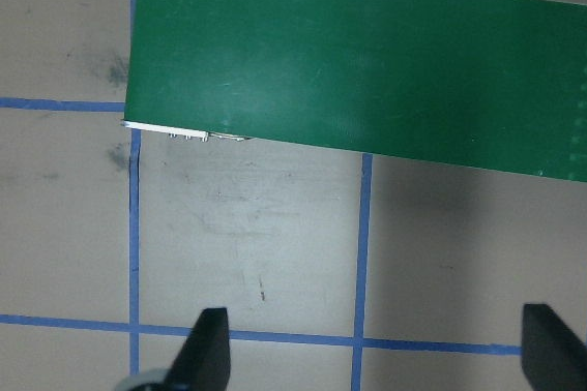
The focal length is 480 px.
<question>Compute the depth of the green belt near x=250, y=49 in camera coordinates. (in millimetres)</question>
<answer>415 millimetres</answer>
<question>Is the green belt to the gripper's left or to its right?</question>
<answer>left</answer>
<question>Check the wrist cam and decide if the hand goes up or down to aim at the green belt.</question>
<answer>up</answer>
